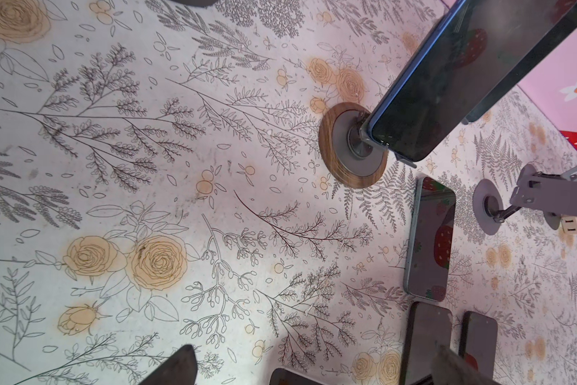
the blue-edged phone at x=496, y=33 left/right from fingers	Right: 12.6 centimeters
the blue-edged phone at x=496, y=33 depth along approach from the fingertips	13.8 centimeters
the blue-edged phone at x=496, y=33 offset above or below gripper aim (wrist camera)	Up: 12.0 centimeters
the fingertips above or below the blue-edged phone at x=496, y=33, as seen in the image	Below
